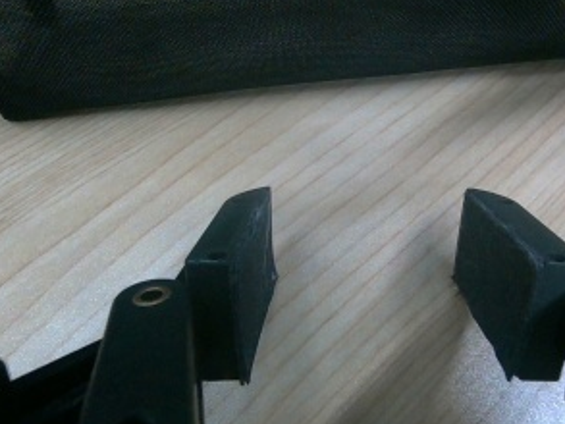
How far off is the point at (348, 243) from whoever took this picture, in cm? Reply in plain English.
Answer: About 11.1 cm from the camera.
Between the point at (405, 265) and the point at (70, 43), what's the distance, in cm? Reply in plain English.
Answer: About 10.7 cm, straight-line.
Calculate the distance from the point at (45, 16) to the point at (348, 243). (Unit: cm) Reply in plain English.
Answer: About 9.6 cm, straight-line.
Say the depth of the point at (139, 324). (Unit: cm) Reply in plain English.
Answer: About 6.4 cm from the camera.
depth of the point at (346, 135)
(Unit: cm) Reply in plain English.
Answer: Depth: 12.7 cm.
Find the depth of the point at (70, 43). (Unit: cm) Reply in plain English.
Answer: Estimated at 11.8 cm.
